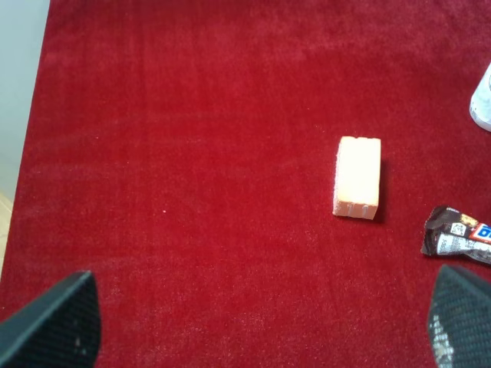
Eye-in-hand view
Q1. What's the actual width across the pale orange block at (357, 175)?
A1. 35 mm

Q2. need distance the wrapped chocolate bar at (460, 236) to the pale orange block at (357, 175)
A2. 89 mm

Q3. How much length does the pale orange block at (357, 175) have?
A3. 70 mm

